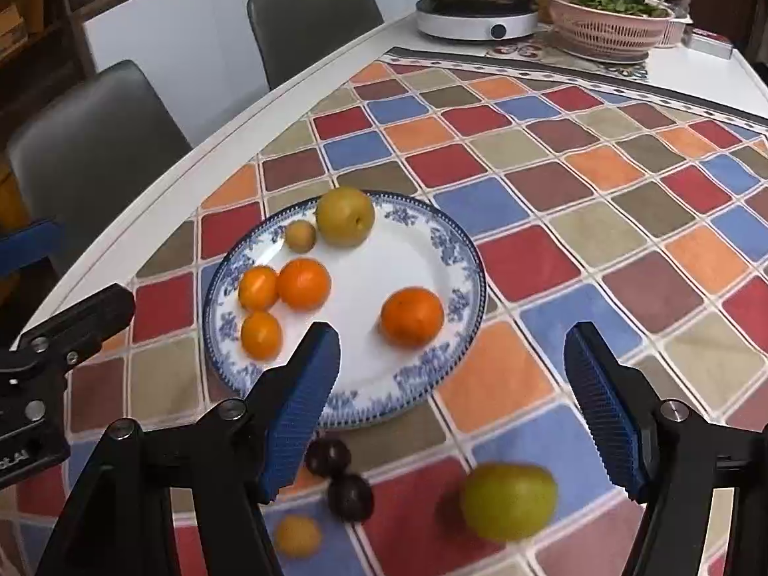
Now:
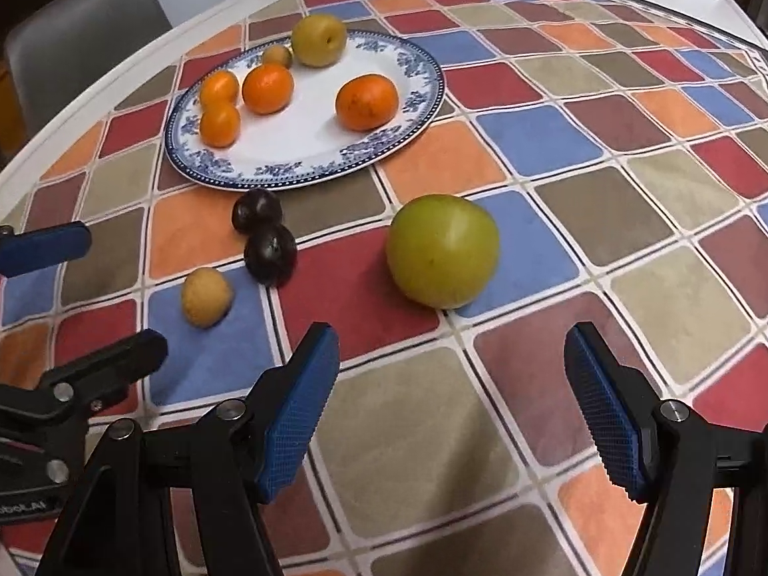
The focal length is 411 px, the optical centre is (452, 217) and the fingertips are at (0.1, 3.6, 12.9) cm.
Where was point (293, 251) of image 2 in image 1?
[369, 493]
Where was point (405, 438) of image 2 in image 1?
out of view
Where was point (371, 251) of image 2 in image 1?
[440, 483]
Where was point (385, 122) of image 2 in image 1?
[433, 338]
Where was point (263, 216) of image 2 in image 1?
[336, 466]
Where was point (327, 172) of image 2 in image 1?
[387, 408]
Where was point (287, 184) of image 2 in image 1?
[350, 423]
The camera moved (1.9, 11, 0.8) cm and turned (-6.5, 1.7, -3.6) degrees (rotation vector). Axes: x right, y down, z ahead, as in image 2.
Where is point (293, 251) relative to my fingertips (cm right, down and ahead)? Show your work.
In image 1: (369, 493)
Lens distortion: too large to triangulate
Depth ≈ 18.5 cm
Right of the camera ≈ -7.6 cm
Down from the camera ≈ 1.6 cm
Offset = (right, down, depth) - fingertips = (-7.6, 1.6, 18.5) - (0.1, 3.6, 12.9) = (-7.7, -2.0, 5.6) cm
Between the fingers? no
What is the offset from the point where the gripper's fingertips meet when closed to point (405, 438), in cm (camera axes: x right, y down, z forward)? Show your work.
In image 1: out of view, so can't triangulate
Depth ≈ 14.5 cm
Right of the camera ≈ -1.9 cm
Down from the camera ≈ 8.7 cm
Offset = (right, down, depth) - fingertips = (-1.9, 8.7, 14.5) - (0.1, 3.6, 12.9) = (-2.0, 5.1, 1.6) cm
Between the fingers? no
